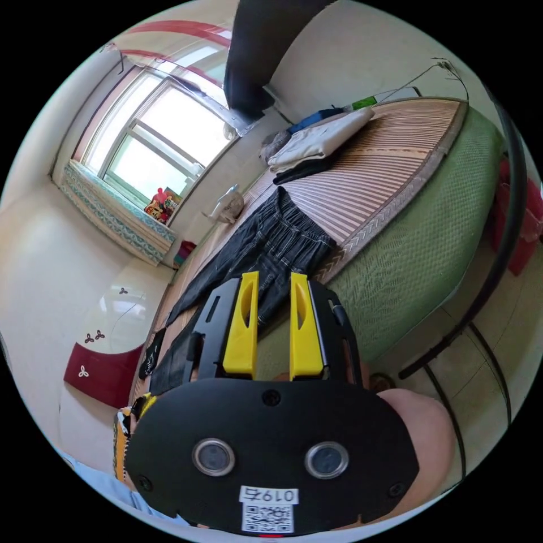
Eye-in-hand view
Q: How far does the point at <370, 209> lie from the point of view of this shot, in cm? Leave out the unit.
A: 21.8
Q: Please tell me whether the point at <189, 186> or the point at <288, 133> is farther from the camera.
A: point at <189, 186>
Q: Could you tell me how far apart the point at <189, 186> and the point at <238, 201> really are, in cm? Leave out the unit.
A: 118.4
Q: Between the point at <202, 264> and the point at <229, 187>, what's closest to the camera?
A: point at <202, 264>
